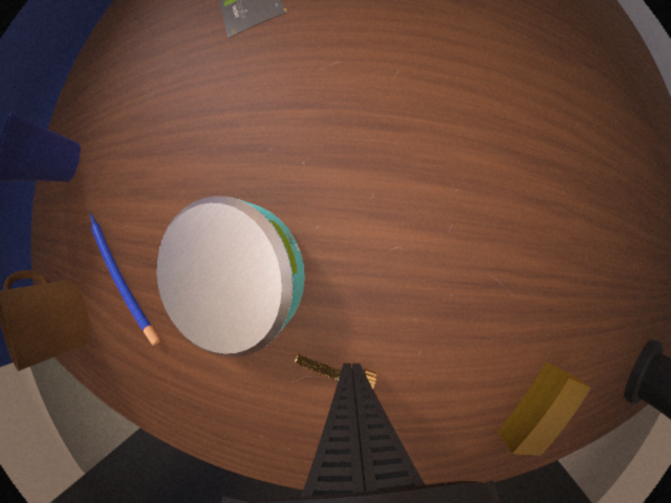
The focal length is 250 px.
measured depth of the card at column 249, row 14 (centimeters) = 13.6
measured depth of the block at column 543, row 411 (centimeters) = 10.5
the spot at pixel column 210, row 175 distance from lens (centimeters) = 14.4
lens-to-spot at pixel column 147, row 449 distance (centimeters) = 36.6
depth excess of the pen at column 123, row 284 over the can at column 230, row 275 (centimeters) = 4.0
